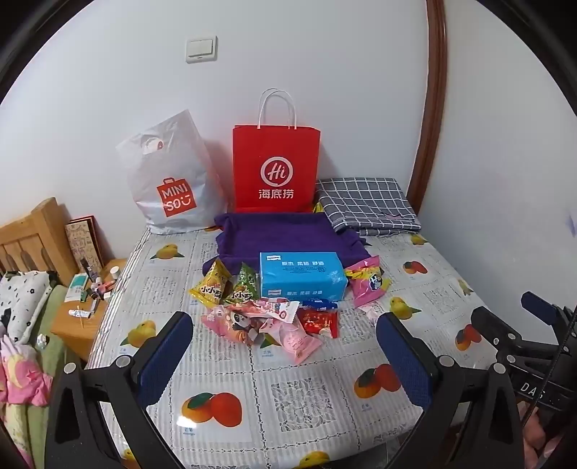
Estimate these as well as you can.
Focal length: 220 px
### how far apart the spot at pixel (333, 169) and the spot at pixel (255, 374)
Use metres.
0.64 metres

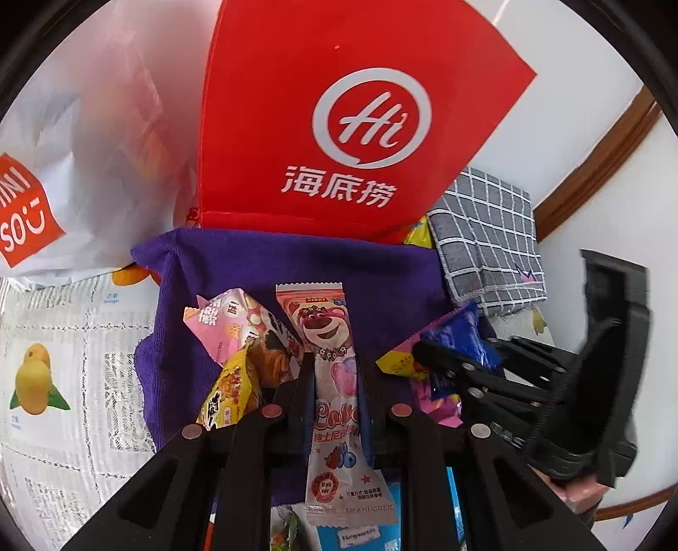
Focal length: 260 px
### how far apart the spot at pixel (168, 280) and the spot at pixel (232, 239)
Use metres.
0.07 metres

